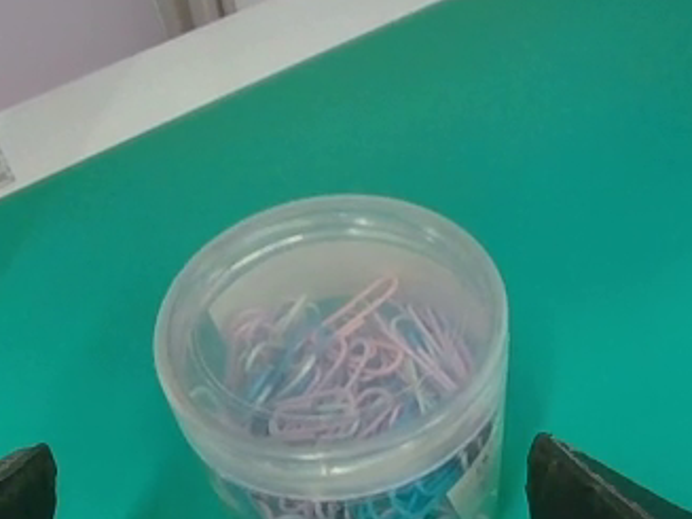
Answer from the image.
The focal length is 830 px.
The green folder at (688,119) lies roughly 15.5 cm from the fingertips.
